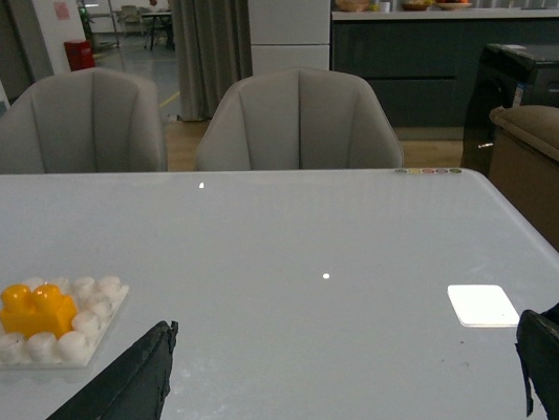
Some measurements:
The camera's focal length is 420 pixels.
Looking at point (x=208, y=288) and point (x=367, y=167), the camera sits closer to point (x=208, y=288).
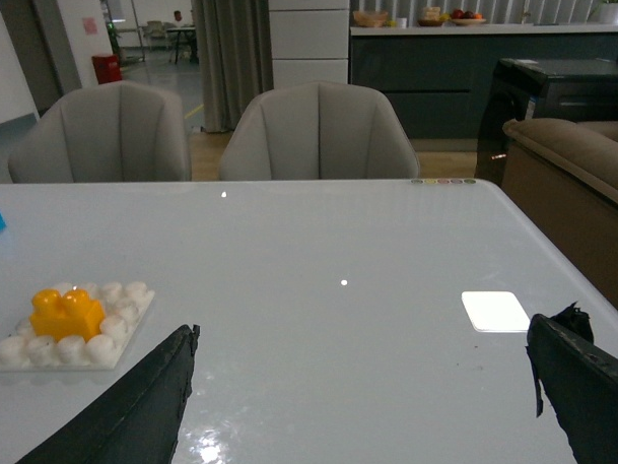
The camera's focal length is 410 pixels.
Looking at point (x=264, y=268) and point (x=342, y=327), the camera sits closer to point (x=342, y=327).
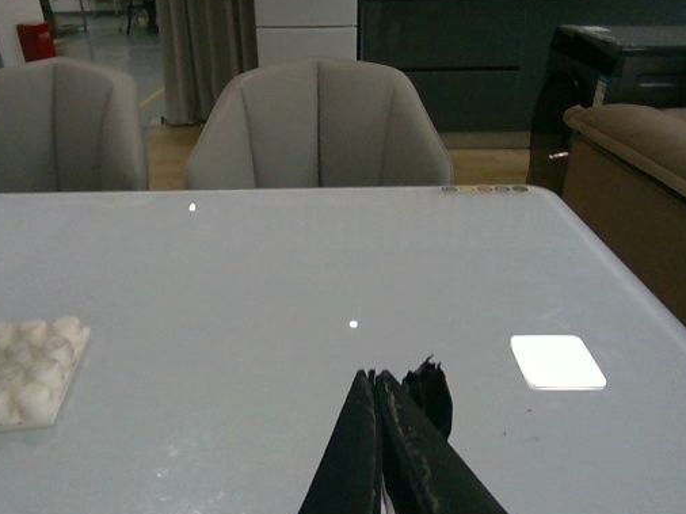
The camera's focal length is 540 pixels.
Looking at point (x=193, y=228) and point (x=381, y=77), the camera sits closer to point (x=193, y=228).
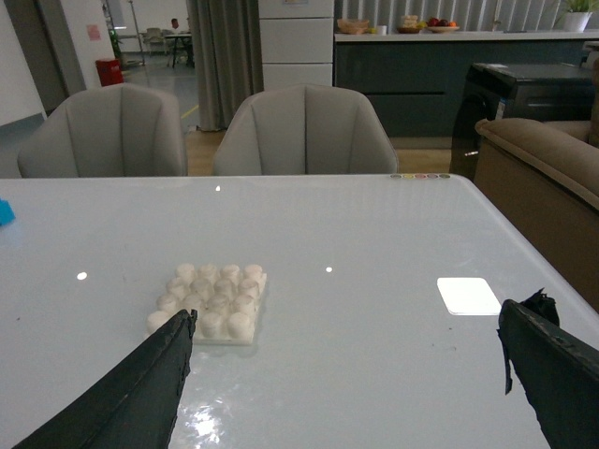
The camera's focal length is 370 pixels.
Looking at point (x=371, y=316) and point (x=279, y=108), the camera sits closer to point (x=371, y=316).
